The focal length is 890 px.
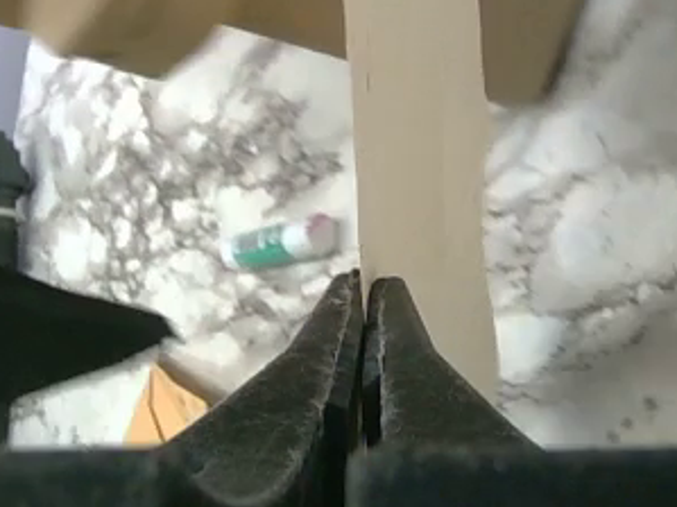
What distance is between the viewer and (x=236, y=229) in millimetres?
524

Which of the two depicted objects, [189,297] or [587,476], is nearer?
[587,476]

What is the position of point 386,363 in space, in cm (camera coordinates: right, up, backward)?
(0.6, -1.2, -10.3)

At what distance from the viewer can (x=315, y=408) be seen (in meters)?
0.091

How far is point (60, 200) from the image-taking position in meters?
0.768

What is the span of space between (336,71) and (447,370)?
379 mm

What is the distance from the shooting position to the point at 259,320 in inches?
19.29

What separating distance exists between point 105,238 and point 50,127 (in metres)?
0.195

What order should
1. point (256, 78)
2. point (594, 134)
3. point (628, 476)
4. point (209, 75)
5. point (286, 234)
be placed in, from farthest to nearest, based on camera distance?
point (209, 75) > point (256, 78) > point (286, 234) > point (594, 134) > point (628, 476)

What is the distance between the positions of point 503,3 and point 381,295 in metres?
0.204

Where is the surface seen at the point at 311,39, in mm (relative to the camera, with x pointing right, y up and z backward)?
(-8, 63, -258)

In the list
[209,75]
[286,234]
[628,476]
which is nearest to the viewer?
[628,476]

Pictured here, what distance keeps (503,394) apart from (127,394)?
0.334 m

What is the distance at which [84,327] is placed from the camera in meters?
0.296

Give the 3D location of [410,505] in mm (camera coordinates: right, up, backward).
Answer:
(3, -9, -34)

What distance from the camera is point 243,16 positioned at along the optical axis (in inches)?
9.48

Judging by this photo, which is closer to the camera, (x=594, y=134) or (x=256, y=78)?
(x=594, y=134)

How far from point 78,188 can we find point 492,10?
51.0 centimetres

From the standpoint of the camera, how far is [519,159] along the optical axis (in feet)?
1.153

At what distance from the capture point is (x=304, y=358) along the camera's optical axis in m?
0.106

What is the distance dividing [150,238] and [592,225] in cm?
37.0

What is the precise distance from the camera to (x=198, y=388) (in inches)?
21.05
